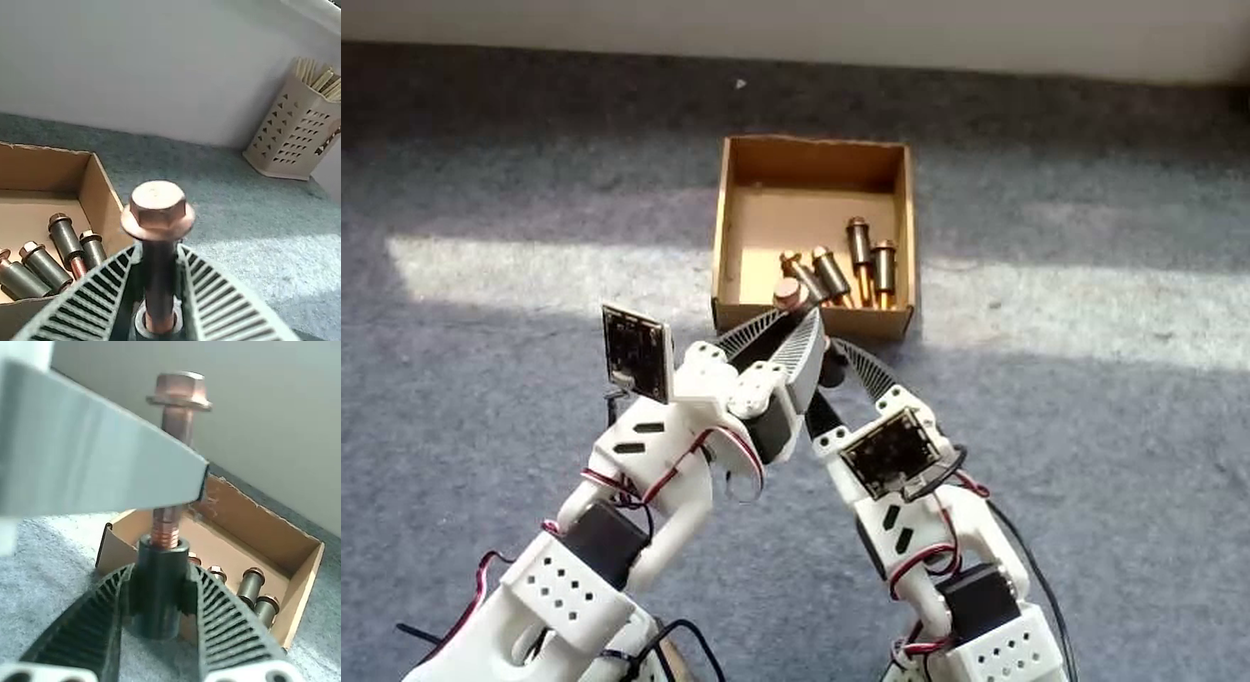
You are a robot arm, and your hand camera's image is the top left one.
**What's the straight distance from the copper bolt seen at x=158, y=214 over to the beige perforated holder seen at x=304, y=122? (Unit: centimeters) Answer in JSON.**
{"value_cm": 49.0}

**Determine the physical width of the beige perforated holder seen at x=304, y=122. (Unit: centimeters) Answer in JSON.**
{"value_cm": 12.1}

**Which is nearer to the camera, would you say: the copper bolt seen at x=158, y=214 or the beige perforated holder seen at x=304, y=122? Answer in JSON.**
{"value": "copper bolt"}

